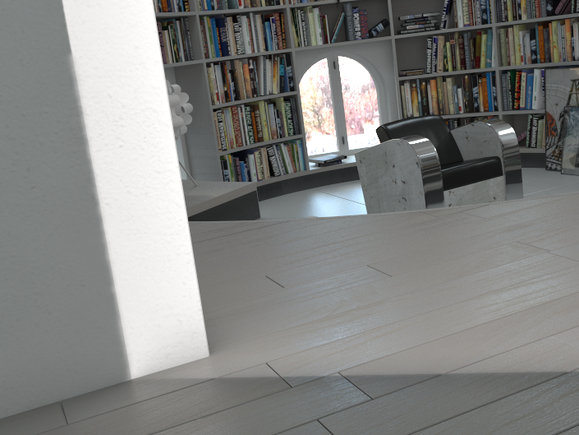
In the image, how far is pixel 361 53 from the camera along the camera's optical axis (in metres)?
6.90

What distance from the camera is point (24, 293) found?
4.44 ft

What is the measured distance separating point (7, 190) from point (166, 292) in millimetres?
353

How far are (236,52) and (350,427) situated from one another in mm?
5357

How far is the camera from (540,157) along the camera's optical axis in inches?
245

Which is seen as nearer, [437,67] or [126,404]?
[126,404]

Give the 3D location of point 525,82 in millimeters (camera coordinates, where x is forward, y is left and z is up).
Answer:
(6177, -2042, 1166)

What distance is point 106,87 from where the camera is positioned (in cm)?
135

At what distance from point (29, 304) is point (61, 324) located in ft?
0.23

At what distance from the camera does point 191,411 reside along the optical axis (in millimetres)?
1292

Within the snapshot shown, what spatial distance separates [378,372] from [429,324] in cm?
23

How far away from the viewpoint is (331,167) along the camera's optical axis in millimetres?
6731

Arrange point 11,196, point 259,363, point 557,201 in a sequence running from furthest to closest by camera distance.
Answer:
point 557,201 > point 259,363 > point 11,196

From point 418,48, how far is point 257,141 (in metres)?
1.82

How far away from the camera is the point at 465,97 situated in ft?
21.4

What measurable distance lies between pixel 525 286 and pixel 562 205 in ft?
2.43

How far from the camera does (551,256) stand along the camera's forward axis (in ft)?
5.98

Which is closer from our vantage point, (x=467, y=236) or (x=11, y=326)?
(x=11, y=326)

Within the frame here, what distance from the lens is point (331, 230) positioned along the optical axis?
2.37 m

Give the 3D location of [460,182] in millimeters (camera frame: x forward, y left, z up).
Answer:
(4499, -1067, 215)

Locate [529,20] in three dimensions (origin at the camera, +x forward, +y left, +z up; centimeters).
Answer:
(598, -202, 165)

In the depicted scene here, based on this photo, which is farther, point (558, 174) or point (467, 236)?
point (558, 174)

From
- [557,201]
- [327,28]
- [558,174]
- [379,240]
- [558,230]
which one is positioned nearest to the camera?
[558,230]
